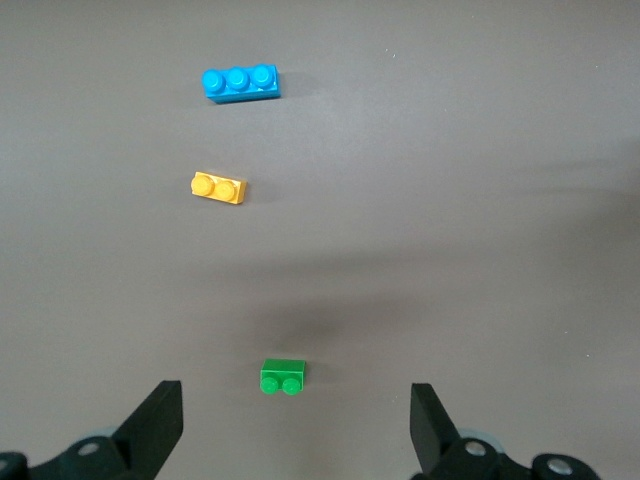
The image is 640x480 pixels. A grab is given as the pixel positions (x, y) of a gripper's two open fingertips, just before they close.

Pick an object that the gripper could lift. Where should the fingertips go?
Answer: [[241, 63], [246, 105]]

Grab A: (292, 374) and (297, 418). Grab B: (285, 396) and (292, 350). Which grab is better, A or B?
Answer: B

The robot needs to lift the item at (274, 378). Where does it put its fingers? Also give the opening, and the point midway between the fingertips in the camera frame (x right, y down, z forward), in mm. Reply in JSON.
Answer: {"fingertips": [[253, 367], [312, 379]], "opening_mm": 90, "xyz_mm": [-60, 195, 585]}

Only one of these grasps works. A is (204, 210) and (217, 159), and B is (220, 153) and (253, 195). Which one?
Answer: A

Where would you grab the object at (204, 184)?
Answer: [[217, 205], [224, 169]]

